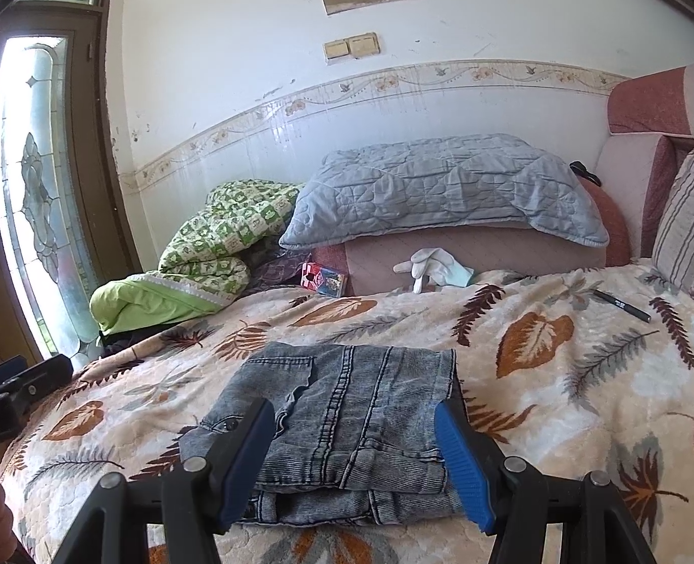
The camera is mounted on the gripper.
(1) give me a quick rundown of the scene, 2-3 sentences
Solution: A folded piece of grey denim lies on a leaf-patterned cover, between two dark gripper fingers. Behind it are a grey-blue quilted pillow, a bundled green and white patterned cloth, a white glove, a small red box and a black pen. There's a decorative glass door on the left and a pale wall with a floral border at the back.
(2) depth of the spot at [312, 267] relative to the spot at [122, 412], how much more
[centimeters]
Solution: 36.8 centimeters.
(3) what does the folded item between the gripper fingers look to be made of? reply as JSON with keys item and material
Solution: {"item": "folded grey garment", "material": "denim"}
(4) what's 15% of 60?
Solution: 9
